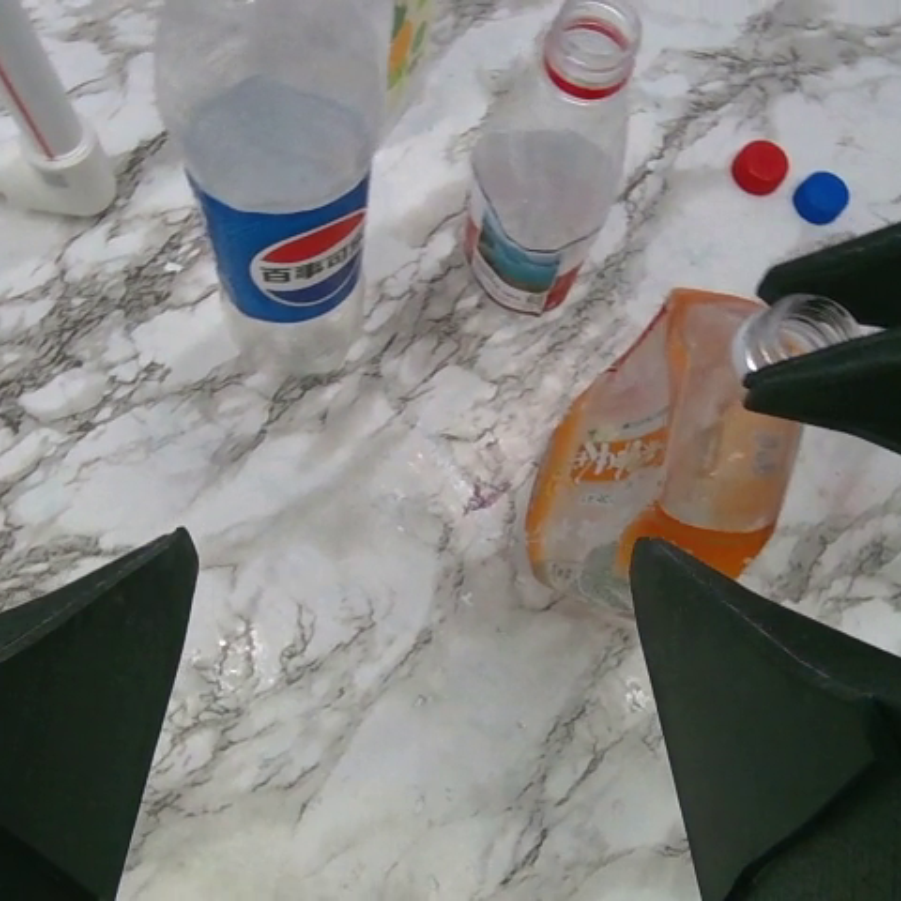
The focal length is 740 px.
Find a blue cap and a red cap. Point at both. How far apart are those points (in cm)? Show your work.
Blue cap: at (821, 198), depth ≈ 43.6 cm
Red cap: at (763, 164), depth ≈ 43.7 cm
Difference across the image ≈ 4.0 cm
Depth difference = 43.7 - 43.6 = 0.1 cm
Distance = √(difference across the image² + depth difference²) = √(4.0² + 0.1²) = 4.0 cm
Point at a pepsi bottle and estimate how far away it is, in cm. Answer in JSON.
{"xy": [271, 85], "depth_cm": 19.2}
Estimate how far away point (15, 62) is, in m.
0.284
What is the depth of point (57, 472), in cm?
34.2
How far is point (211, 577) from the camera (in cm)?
33.8
